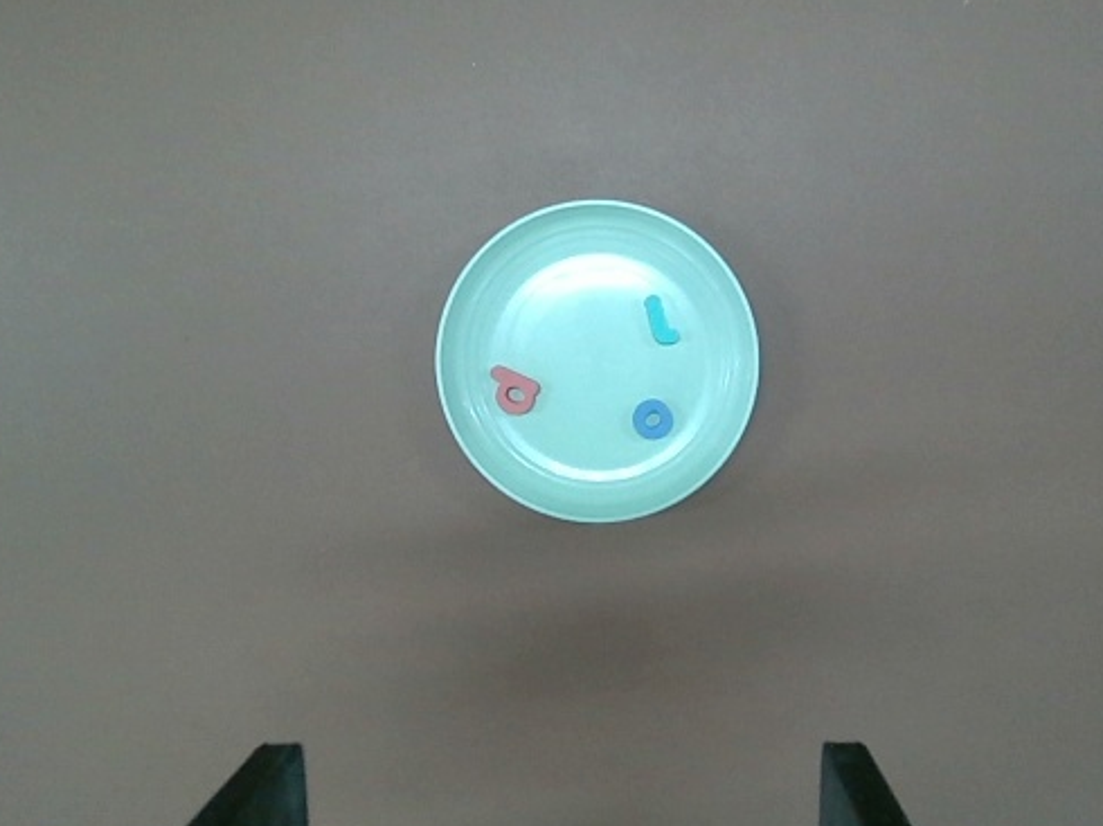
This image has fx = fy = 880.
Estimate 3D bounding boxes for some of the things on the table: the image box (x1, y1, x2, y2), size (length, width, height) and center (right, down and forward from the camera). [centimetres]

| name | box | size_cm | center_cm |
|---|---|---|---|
| mint green plate | [437, 200, 759, 522] | [19.3, 19.2, 2.0] | [2.9, -3.1, 54.7] |

